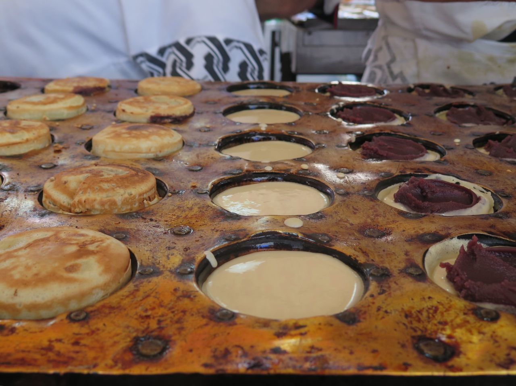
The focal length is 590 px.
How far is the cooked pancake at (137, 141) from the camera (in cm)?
47.3
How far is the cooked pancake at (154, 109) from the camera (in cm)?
55.1
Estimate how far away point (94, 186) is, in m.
0.391
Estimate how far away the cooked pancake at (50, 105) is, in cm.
55.1
